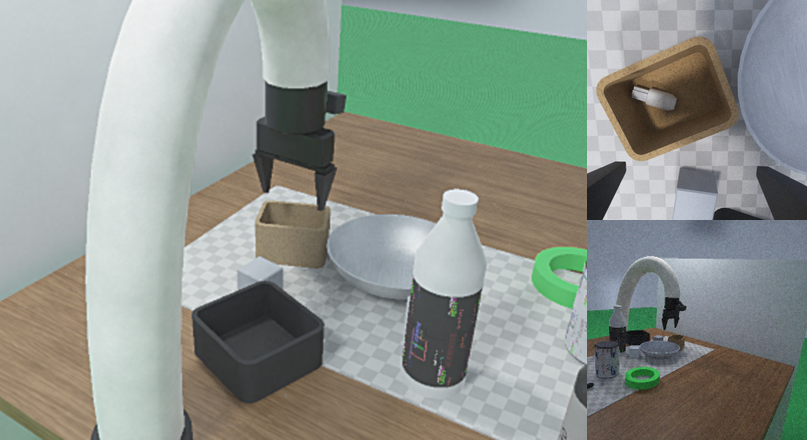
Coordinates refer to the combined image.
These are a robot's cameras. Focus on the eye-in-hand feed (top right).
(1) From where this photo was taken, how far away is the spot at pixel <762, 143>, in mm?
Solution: 165 millimetres.
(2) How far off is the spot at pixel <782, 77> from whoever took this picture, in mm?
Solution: 193 millimetres.
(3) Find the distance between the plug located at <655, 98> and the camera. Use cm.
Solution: 18.5 centimetres.
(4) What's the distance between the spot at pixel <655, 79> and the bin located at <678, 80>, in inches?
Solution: 0.9 inches.
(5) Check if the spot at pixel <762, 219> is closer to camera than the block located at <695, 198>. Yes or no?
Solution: No.
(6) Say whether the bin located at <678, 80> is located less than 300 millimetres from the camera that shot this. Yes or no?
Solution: Yes.
